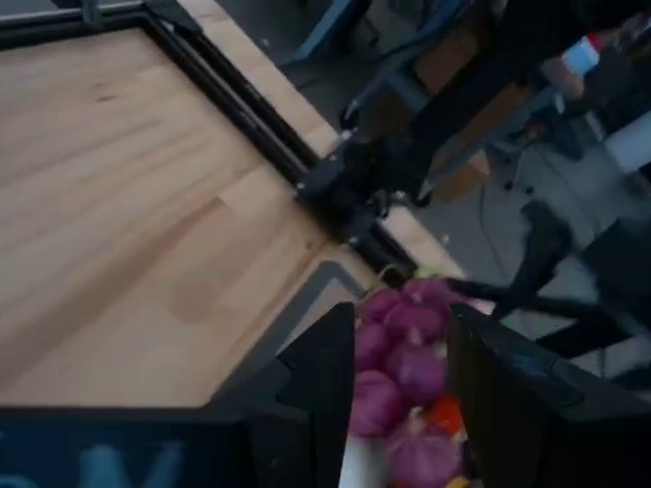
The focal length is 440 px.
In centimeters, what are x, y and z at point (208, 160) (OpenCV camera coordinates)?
(-15.0, -10.8, 58.3)

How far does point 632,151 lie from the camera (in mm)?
4456

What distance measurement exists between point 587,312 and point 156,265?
53.2 centimetres

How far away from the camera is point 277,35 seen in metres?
2.45

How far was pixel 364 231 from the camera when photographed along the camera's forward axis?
66.1 centimetres

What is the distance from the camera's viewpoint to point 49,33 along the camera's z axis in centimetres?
52.3

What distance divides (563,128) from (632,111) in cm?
174.7

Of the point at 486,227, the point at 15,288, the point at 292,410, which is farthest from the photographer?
the point at 486,227

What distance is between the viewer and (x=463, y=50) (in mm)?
1997

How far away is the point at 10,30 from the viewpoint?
492 mm

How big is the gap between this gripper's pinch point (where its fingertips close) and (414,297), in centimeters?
29.1

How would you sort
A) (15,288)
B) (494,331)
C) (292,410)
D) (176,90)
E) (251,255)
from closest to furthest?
1. (292,410)
2. (494,331)
3. (15,288)
4. (251,255)
5. (176,90)

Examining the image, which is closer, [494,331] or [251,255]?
[494,331]

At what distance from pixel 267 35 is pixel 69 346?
7.692 feet

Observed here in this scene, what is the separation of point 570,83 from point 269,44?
1508 mm

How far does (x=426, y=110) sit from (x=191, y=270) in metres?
0.32

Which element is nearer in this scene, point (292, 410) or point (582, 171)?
point (292, 410)

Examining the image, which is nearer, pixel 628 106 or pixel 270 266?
pixel 270 266

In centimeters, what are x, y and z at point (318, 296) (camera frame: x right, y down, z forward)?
(-0.9, 6.9, 58.3)

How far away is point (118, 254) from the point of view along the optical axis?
45.6 centimetres

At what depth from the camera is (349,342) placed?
3.54 inches

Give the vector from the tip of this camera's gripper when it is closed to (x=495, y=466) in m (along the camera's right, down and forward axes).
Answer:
(0.010, 0.019, -0.034)

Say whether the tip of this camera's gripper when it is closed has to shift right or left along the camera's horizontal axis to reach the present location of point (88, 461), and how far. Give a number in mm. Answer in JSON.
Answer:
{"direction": "left", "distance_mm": 40}

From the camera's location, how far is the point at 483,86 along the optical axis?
46.2 centimetres

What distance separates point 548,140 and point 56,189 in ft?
11.94

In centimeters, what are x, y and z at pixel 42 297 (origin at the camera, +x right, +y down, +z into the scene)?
(-24.3, 4.6, 39.9)

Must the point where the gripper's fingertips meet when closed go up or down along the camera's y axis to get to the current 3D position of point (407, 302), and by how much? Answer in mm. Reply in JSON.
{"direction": "down", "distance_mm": 32}
